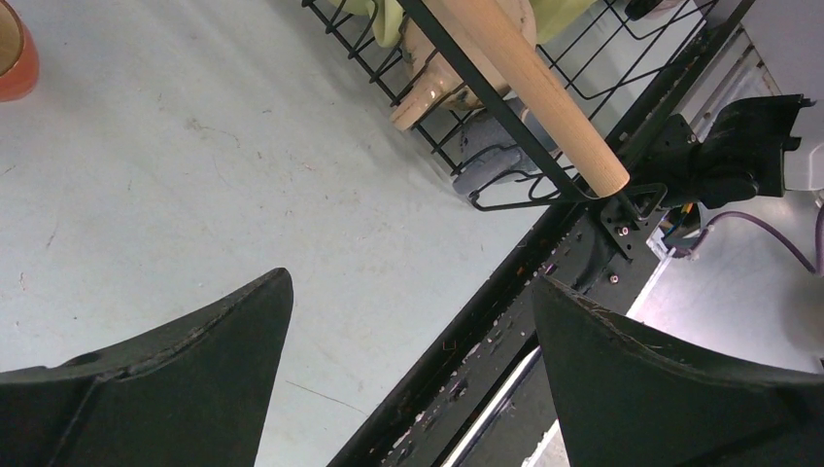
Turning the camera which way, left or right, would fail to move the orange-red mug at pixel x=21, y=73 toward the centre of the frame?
right
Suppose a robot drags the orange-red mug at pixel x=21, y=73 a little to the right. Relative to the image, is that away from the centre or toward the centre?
toward the centre
